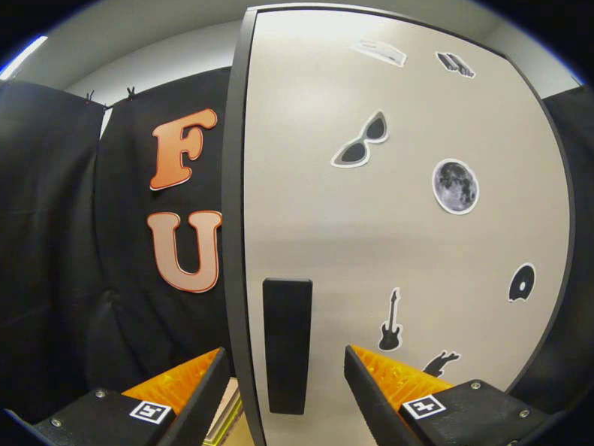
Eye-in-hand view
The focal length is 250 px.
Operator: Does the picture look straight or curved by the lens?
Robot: It looks curved, with wide-angle distortion bending the straight edges and dark corners around the view.
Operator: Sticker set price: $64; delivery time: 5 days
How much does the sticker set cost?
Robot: The sticker set costs $64.
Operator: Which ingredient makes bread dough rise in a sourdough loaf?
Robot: A sourdough starter with wild yeast
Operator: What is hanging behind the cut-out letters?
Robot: Black cloth
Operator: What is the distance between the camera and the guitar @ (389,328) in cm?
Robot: 15.6
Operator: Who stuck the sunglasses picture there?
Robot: The photo can't tell me that.
